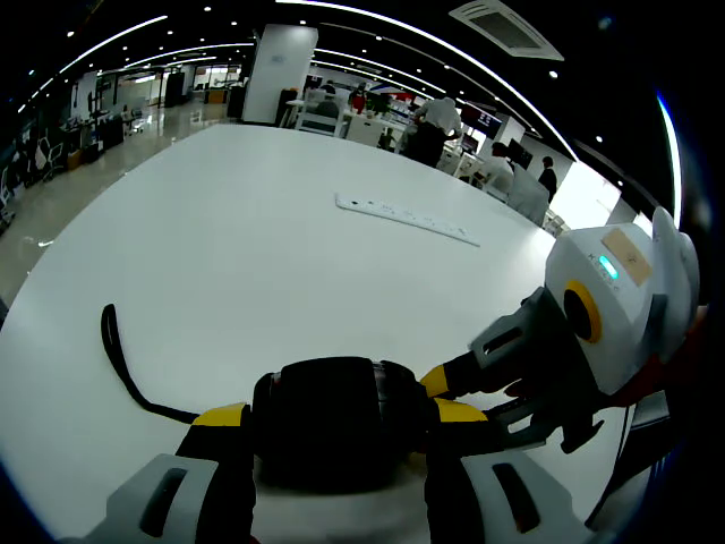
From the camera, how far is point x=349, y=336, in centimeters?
20.0
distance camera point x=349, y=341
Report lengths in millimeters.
196
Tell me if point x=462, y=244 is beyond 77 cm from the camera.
no
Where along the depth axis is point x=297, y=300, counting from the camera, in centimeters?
21.1
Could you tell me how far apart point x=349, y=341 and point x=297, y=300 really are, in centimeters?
5.8
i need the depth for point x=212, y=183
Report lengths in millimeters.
314
